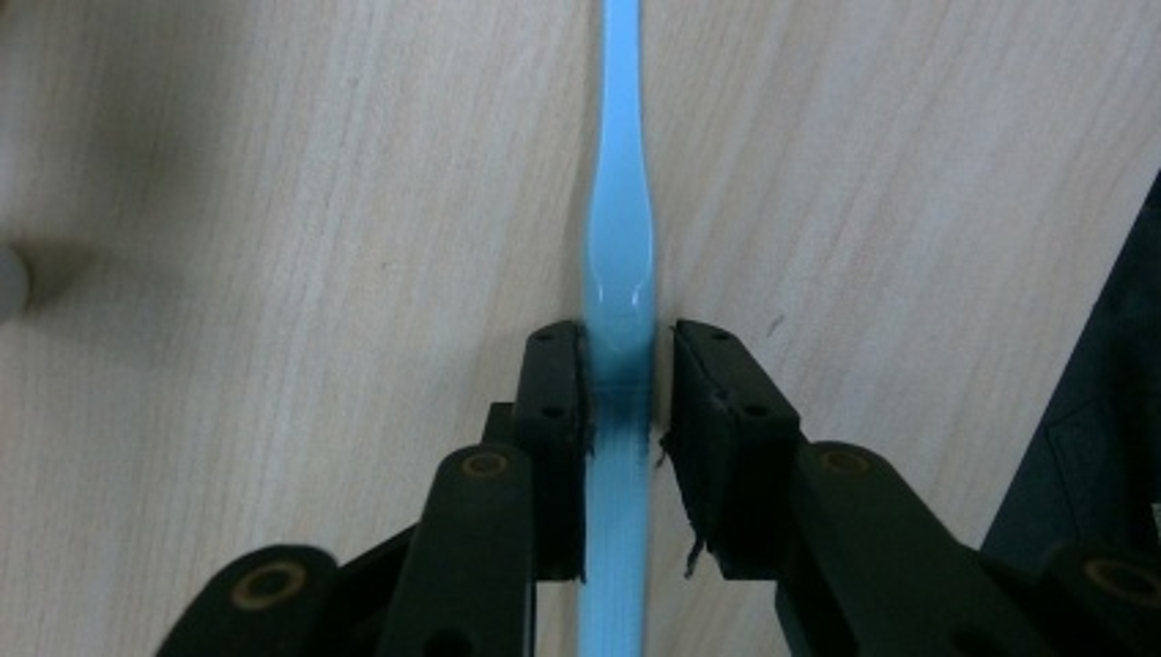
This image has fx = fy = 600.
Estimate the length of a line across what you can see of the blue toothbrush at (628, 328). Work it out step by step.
Actual size ≈ 1.0 cm
Edges: (586, 328), (654, 329)
Apparent size = √((654 - 586)² + (329 - 328)²) = 68 px
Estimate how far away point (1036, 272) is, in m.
0.11
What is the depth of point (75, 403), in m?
0.10
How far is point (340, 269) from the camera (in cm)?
10.2
